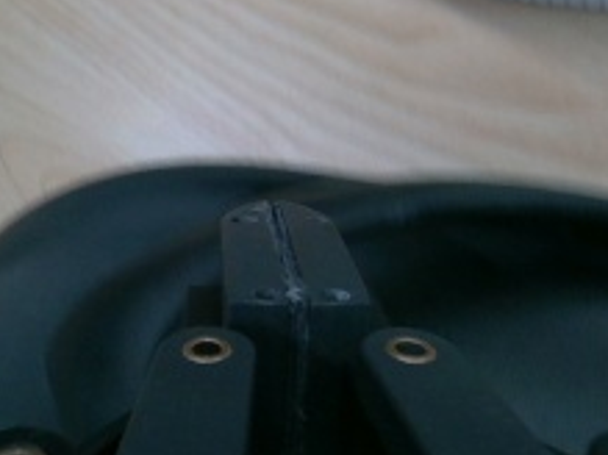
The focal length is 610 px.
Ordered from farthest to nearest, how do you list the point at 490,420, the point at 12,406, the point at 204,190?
the point at 204,190, the point at 12,406, the point at 490,420

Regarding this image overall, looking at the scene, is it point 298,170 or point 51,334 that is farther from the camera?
point 298,170

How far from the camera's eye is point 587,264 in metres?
0.171

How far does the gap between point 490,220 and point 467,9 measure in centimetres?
8.8

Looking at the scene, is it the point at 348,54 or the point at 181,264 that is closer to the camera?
the point at 181,264

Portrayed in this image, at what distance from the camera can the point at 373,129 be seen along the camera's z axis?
7.98 inches

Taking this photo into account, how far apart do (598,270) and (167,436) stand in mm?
144

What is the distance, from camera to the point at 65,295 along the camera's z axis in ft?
0.566

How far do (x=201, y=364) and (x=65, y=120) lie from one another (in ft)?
0.576

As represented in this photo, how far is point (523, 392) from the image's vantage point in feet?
0.510

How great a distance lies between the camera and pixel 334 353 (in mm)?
82

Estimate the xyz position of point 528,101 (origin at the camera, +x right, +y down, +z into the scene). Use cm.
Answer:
(7.0, -4.0, 20.2)

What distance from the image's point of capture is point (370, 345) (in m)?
0.076

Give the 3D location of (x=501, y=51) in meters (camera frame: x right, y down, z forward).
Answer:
(0.065, -0.059, 0.211)

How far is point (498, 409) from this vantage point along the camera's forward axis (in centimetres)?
6.5

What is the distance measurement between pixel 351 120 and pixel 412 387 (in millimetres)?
147

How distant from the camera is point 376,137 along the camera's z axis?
0.201 metres

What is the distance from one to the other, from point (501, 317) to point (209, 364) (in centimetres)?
11.8

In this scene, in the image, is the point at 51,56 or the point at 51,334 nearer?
the point at 51,334

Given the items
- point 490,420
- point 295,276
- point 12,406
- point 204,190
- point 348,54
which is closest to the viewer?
point 490,420

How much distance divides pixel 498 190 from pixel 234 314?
0.116 m

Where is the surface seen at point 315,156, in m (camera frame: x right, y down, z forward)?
(0.003, -0.023, 0.200)

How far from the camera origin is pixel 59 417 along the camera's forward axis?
0.522 ft
